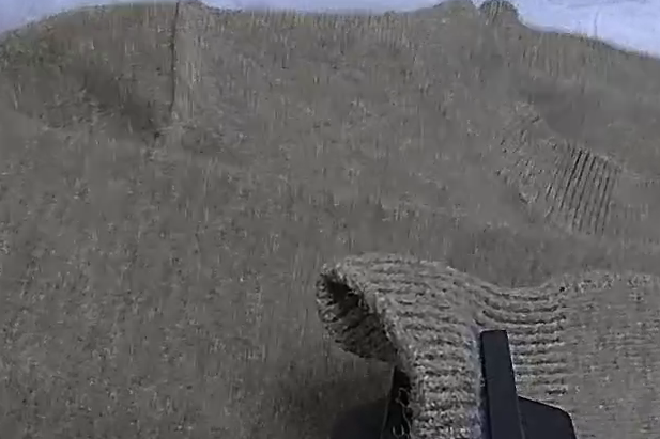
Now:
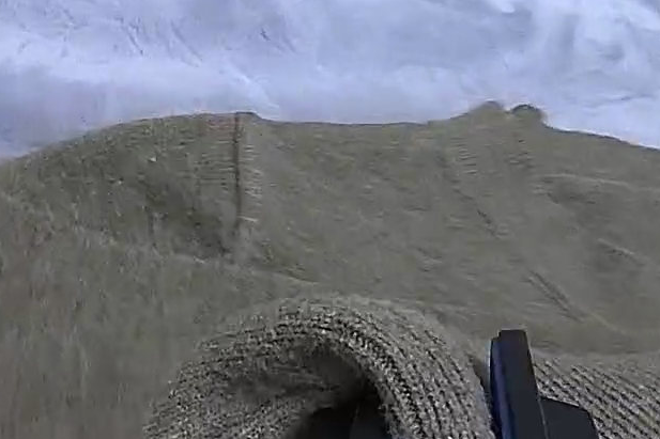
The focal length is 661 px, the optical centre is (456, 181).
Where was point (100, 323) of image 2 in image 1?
[23, 205]
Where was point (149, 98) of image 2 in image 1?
out of view
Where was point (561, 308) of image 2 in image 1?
[520, 210]
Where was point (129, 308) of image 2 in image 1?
[54, 191]
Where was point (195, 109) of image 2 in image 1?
out of view
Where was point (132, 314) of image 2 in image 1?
[55, 197]
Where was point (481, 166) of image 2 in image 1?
[442, 58]
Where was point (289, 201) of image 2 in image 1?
[227, 86]
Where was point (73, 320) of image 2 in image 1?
out of view
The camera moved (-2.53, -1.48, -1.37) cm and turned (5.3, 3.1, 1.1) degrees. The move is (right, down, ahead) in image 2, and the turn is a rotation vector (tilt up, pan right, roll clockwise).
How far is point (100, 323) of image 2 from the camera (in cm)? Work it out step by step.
Same point in image 1: (23, 205)
Lens distortion: too large to triangulate
Depth ≈ 14.5 cm
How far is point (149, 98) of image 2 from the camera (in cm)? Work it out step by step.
Same point in image 1: out of view, so can't triangulate
Depth ≈ 18.5 cm
